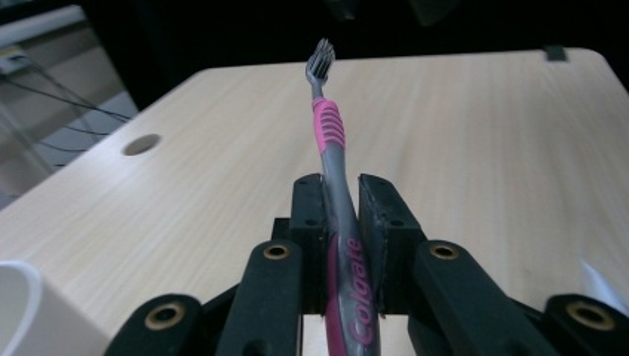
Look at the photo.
Question: Please report the distance between the lens and point (x=367, y=113). Answer in cm. A rough figure will do. Format: JSON
Answer: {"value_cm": 36}

Question: What distance is there between point (x=367, y=113) and point (x=511, y=76) (cm)? A rough figure will do. Format: JSON
Answer: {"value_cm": 17}

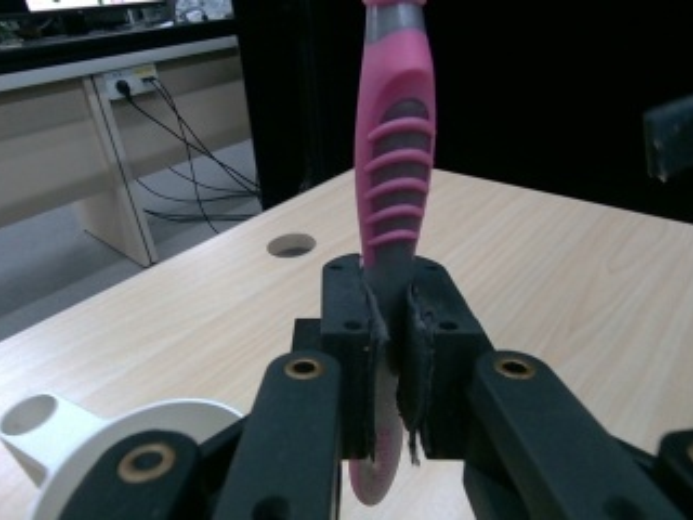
Question: Please report the distance between the lens and point (x=31, y=224). Answer in cm. A rough figure will do. Format: JSON
Answer: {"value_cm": 218}

Question: What distance is there between point (x=3, y=284) and point (x=613, y=414) (cm)? A rough figure will do. Format: JSON
Answer: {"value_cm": 206}

